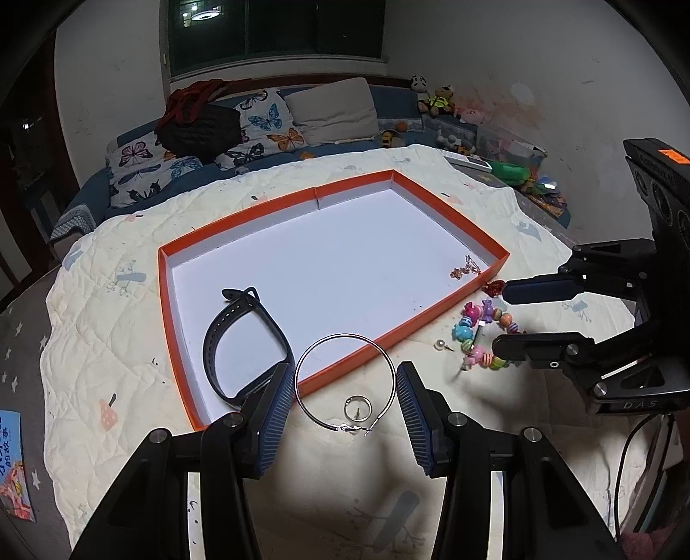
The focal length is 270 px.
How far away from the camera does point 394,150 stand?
21.64 inches

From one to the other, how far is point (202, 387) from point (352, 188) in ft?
1.024

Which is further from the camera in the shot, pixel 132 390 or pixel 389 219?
pixel 389 219

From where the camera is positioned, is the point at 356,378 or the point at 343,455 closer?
the point at 343,455

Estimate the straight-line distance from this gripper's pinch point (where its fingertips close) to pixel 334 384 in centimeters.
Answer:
8.0

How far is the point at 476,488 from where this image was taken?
4.8 cm

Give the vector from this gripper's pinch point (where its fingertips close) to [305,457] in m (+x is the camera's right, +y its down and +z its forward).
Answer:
(-0.028, 0.080, 0.033)

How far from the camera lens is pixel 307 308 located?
24.6cm

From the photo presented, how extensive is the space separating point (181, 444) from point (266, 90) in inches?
84.38

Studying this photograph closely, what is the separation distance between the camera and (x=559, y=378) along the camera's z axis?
19.4cm

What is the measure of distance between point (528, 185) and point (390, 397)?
1.769m

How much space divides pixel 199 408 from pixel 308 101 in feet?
6.854

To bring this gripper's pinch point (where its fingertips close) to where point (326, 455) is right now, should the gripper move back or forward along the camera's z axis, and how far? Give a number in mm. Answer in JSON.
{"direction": "forward", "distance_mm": 34}

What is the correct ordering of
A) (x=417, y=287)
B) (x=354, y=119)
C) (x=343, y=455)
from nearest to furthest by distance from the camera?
(x=343, y=455), (x=417, y=287), (x=354, y=119)

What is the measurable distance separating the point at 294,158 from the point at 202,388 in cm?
161.0

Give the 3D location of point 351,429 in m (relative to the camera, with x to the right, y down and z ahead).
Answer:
(0.005, 0.097, 0.178)

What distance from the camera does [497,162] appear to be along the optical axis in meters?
1.370

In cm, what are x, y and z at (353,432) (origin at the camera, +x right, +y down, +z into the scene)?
(0.6, 9.9, 17.7)

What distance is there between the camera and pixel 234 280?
26.5 cm

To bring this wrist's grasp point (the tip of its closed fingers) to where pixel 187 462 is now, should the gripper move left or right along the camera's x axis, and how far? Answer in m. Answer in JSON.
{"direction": "left", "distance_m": 0.049}

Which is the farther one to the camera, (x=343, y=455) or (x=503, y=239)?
(x=503, y=239)

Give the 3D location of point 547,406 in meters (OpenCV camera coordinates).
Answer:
(0.188, 0.102, 0.177)

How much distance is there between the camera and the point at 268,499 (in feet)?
0.459

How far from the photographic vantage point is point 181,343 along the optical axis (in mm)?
207

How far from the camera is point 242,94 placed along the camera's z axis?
151.4 centimetres

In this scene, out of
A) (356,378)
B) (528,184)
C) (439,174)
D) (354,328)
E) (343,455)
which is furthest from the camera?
(528,184)

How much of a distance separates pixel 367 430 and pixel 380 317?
10.4cm
